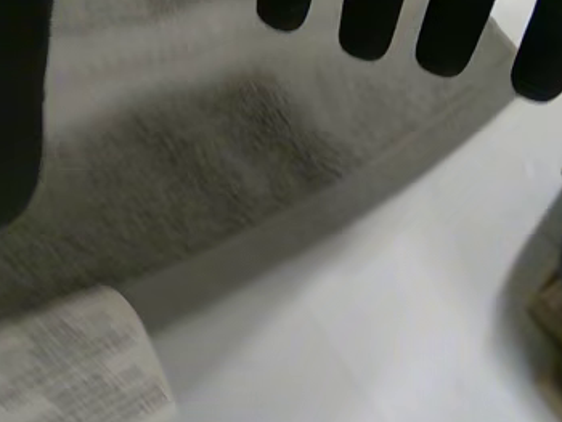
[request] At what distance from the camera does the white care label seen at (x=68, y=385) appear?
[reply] 7.0 in
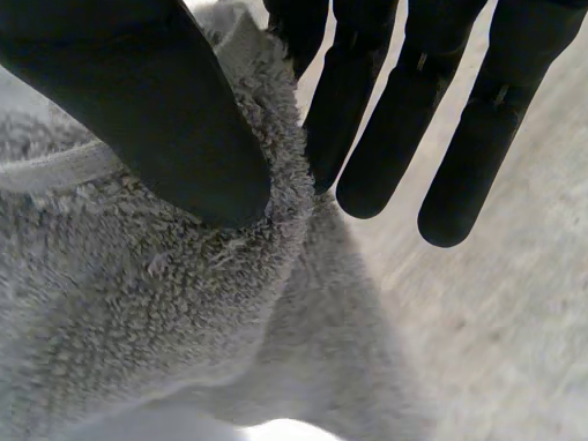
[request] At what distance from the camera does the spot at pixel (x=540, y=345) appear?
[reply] 18.6 in
